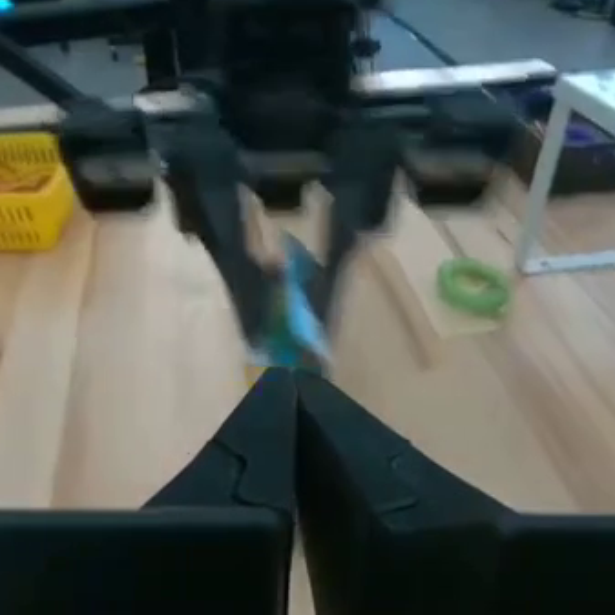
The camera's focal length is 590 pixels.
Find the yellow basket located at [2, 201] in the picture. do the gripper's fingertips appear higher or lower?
Lower.
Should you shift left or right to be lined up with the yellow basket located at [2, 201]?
Left.
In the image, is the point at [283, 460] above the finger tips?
No.
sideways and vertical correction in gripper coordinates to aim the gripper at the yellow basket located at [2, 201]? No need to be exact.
19 centimetres left; 4 centimetres down.
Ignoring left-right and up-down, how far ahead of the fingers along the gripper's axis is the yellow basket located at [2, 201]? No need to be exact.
34 centimetres.
